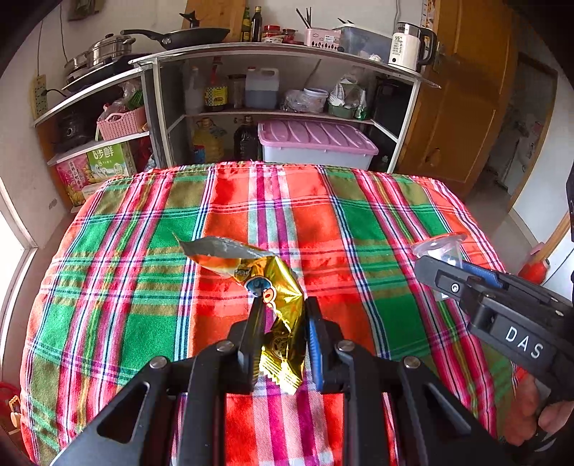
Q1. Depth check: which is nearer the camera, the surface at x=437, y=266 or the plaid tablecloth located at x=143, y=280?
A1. Comparing the surface at x=437, y=266 with the plaid tablecloth located at x=143, y=280, the nearer to the camera is the surface at x=437, y=266.

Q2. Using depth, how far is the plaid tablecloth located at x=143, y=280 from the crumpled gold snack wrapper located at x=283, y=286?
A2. The estimated distance from the crumpled gold snack wrapper located at x=283, y=286 to the plaid tablecloth located at x=143, y=280 is 4.7 inches.

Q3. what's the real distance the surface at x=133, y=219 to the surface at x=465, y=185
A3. Going straight from the surface at x=133, y=219 to the surface at x=465, y=185 covers 68.3 inches.

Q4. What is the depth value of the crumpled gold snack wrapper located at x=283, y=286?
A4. The distance from the camera to the crumpled gold snack wrapper located at x=283, y=286 comes out to 4.2 inches.

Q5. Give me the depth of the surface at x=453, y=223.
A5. The surface at x=453, y=223 is at a depth of 9.1 inches.

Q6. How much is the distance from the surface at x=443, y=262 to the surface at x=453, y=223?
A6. The segment joining the surface at x=443, y=262 and the surface at x=453, y=223 has a length of 7.2 inches.

